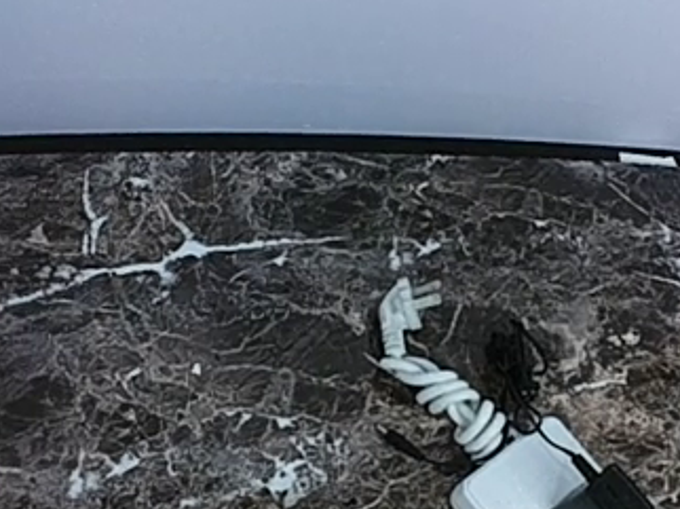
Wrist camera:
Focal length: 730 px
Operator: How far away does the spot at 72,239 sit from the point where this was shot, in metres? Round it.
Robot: 0.45 m
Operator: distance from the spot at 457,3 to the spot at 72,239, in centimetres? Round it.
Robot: 30 cm
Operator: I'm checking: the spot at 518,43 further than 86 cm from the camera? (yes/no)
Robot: no
